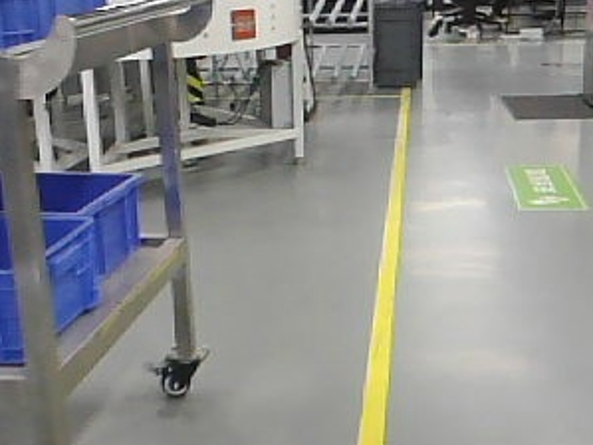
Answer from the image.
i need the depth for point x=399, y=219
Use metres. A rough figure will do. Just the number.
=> 3.6
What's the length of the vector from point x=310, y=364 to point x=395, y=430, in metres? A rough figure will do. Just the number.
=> 0.4
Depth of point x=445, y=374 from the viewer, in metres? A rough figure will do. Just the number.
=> 2.3
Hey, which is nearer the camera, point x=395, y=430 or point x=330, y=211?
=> point x=395, y=430
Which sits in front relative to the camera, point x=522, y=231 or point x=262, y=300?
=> point x=262, y=300
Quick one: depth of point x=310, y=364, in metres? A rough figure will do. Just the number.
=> 2.4
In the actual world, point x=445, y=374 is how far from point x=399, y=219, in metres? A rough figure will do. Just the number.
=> 1.3
